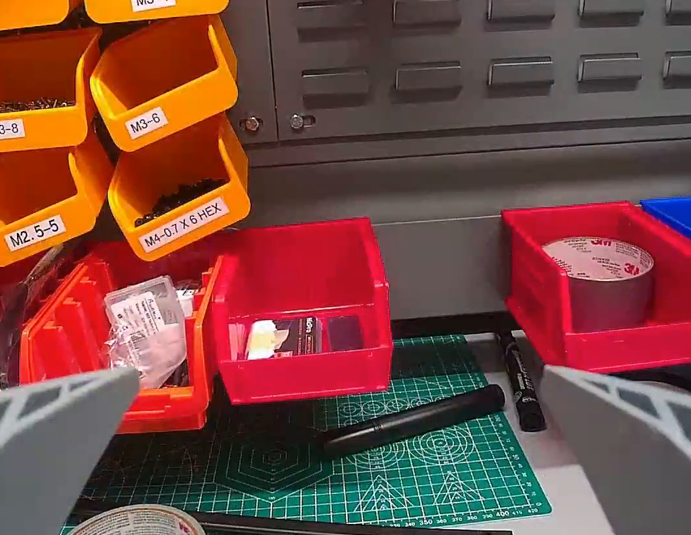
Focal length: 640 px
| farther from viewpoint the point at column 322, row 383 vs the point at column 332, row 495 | the point at column 332, row 495 |
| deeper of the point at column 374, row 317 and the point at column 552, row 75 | the point at column 552, row 75 |
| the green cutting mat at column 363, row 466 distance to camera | 47 cm |
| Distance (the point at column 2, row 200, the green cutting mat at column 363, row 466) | 33 cm |
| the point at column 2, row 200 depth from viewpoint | 45 cm |
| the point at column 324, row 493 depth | 44 cm |
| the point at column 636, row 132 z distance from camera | 50 cm |
